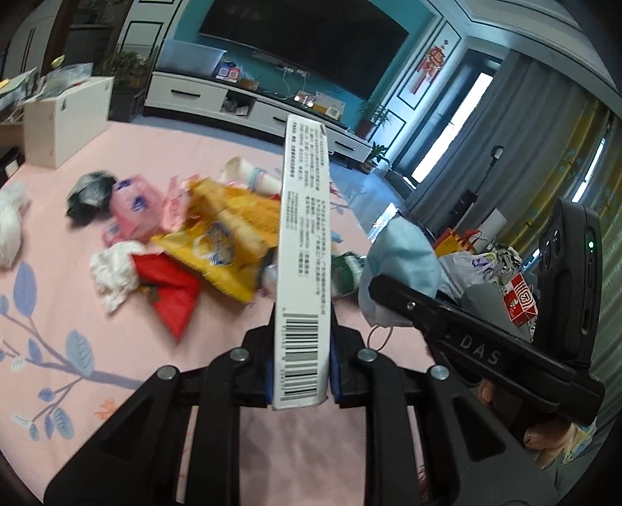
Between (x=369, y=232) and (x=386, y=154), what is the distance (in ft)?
5.702

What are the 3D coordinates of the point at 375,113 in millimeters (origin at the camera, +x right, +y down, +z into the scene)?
(806, -1500, 2219)

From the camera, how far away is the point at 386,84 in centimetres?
199.2

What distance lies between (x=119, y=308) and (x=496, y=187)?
2551 mm

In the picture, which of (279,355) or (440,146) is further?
(440,146)

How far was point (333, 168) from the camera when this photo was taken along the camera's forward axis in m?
2.221

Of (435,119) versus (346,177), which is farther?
(435,119)

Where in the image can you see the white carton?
(303, 253)

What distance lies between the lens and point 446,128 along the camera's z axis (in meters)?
2.427

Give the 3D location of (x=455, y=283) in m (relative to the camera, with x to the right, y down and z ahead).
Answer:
(0.757, 0.159, 0.998)

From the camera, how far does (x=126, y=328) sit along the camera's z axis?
0.168 metres

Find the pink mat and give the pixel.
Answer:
[58, 296]

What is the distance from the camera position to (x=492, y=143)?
1614 mm

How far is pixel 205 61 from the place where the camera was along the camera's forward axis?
49.85 inches

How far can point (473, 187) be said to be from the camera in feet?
6.071

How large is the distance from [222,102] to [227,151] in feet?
4.750

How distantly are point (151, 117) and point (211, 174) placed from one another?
1.689 meters

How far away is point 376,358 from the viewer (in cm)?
7.1

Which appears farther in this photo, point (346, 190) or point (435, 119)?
point (435, 119)
